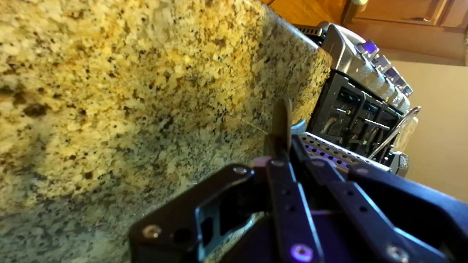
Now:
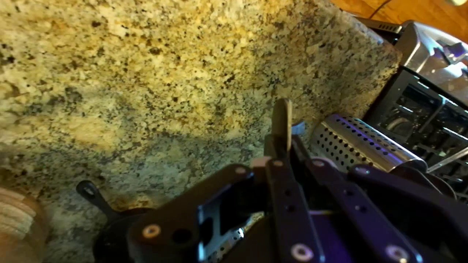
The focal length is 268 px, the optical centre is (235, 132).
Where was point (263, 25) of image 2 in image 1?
[201, 44]
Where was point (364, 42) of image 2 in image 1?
[303, 50]
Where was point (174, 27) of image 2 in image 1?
[67, 65]
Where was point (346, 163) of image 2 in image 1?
hidden
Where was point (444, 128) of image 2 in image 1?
[365, 119]
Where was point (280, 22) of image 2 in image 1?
[221, 39]
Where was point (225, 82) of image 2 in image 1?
[161, 130]
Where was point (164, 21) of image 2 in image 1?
[45, 58]
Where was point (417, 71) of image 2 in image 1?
[345, 72]
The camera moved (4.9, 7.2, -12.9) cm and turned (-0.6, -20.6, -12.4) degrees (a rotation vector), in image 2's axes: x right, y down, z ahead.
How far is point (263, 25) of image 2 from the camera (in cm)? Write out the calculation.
Same point in image 1: (201, 44)
Lens distortion: small
With the camera's turn undone = (201, 44) rotated by (0.6, 20.6, 12.4) degrees = (319, 43)
Parallax in x = 319 - 263 = 56 px
Pixels from centre = 319 - 235 = 84 px
Depth = (focal length * move right - pixels from centre * move ahead) / parallax = (268 * 4.9 - 84 * (-12.9)) / 56 = (1313.2 - (-1083.6)) / 56 = 2396.8 / 56 = 42.8 cm
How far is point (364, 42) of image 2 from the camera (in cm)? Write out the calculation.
Same point in image 1: (303, 50)
Lens distortion: small
With the camera's turn undone = (303, 50) rotated by (0.6, 20.6, 12.4) degrees = (443, 62)
Parallax in x = 443 - 364 = 79 px
Pixels from centre = 443 - 235 = 208 px
Depth = (focal length * move right - pixels from centre * move ahead) / parallax = (268 * 4.9 - 208 * (-12.9)) / 79 = (1313.2 - (-2683.2)) / 79 = 3996.4 / 79 = 50.6 cm
